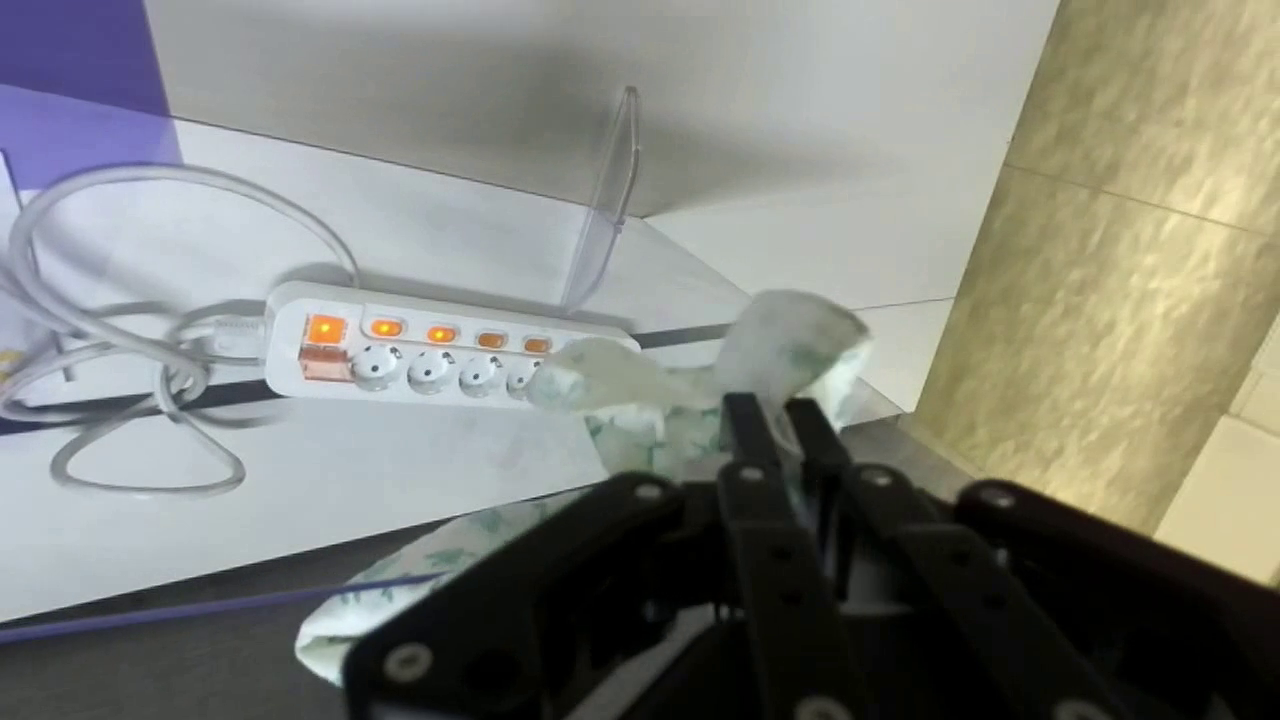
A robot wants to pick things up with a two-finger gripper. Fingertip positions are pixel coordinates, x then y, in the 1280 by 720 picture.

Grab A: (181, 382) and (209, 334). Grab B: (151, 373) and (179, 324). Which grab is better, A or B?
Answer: B

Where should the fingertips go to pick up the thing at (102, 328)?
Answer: [[91, 376], [122, 274]]

